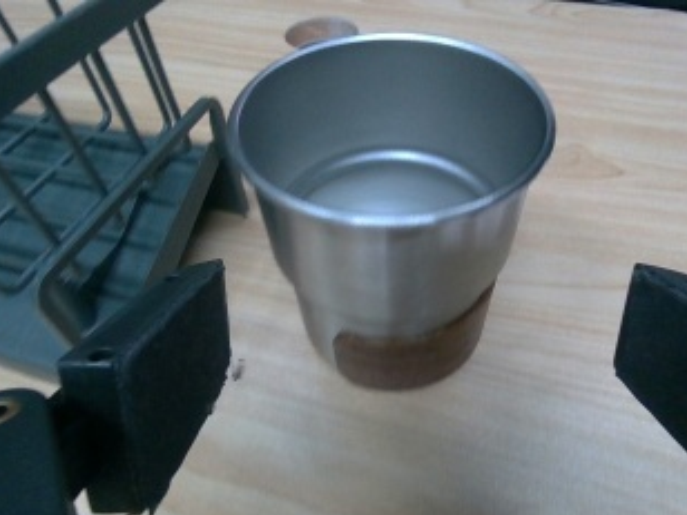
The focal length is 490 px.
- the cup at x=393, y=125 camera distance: 15.3 cm.
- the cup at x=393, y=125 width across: 7.1 cm.
